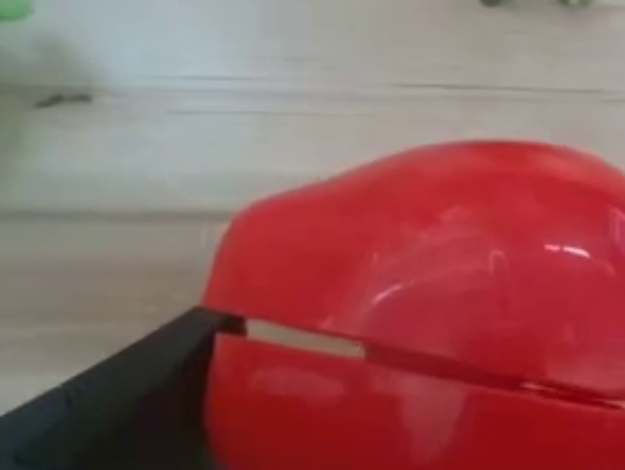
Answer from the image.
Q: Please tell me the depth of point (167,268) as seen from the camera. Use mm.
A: 164 millimetres
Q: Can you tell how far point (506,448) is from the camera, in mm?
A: 73 millimetres
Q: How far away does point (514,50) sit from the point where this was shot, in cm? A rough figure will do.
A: 17 centimetres
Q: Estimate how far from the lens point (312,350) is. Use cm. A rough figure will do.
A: 8 centimetres
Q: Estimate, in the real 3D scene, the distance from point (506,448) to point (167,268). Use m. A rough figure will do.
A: 0.11 metres
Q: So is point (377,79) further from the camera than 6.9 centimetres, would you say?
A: yes
